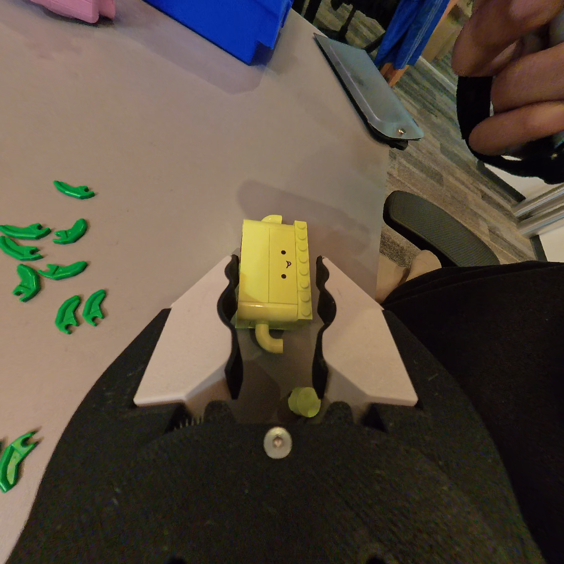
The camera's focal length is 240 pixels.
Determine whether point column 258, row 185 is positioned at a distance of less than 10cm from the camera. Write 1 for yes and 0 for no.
0

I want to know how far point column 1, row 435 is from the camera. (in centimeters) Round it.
Around 10cm

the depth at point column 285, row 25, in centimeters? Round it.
Around 34cm

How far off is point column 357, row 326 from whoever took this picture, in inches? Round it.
Around 3in

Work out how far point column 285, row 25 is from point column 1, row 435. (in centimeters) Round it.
Around 51cm

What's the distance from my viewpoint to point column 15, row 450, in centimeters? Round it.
Around 9cm

